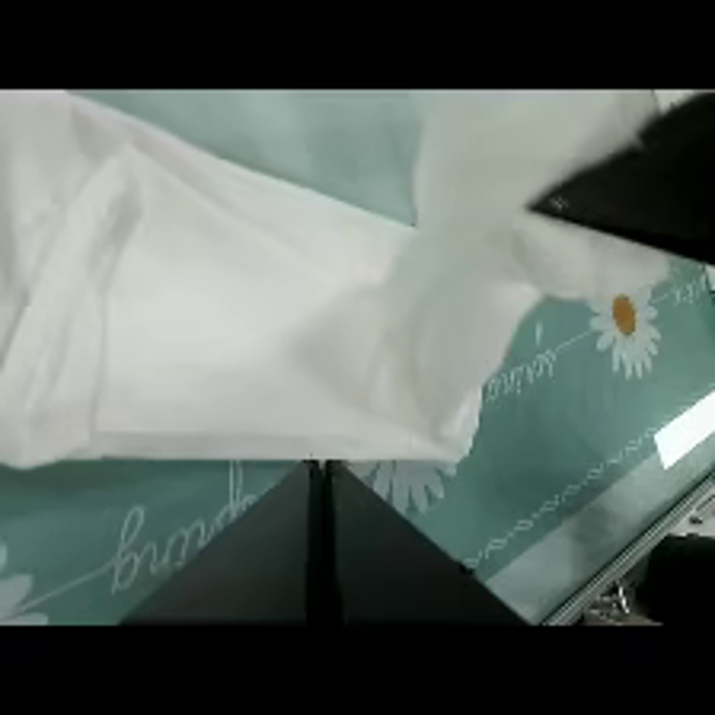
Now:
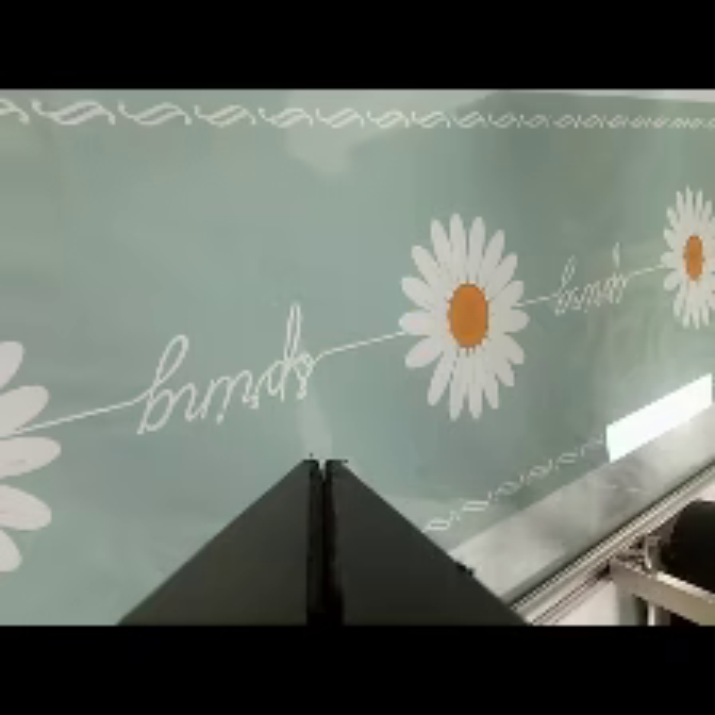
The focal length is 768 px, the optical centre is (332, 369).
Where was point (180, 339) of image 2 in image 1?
[136, 511]
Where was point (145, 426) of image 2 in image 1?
[116, 586]
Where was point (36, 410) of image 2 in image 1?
[24, 593]
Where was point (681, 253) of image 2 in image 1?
[610, 314]
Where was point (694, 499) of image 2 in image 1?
[665, 536]
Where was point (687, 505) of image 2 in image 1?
[658, 544]
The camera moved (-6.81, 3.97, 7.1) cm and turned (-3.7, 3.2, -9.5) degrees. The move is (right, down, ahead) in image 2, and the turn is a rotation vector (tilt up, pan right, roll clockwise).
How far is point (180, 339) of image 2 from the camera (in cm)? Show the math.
Match in image 1: (136, 511)
Lens distortion: small
With the camera's turn undone = (136, 511) rotated by (3.7, -3.2, 9.5) degrees = (75, 424)
Disparity in x = 75 − 180 = -105 px
Pixels from centre = 75 − 332 = -257 px
Depth = (focal length × move right − pixels from centre × move ahead) / disparity = (768 × (-6.81) − (-257) × 7.1) / (-105) = (-5230.08 − (-1824.7)) / (-105) = -3405.38 / (-105) = 32.4 cm
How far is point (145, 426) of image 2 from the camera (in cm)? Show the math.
Match in image 1: (116, 586)
Lens distortion: small
With the camera's turn undone = (116, 586) rotated by (3.7, -3.2, 9.5) degrees = (43, 495)
Disparity in x = 43 − 145 = -102 px
Pixels from centre = 43 − 332 = -289 px
Depth = (focal length × move right − pixels from centre × move ahead) / disparity = (768 × (-6.81) − (-289) × 7.1) / (-102) = (-5230.08 − (-2051.9)) / (-102) = -3178.18 / (-102) = 31.2 cm
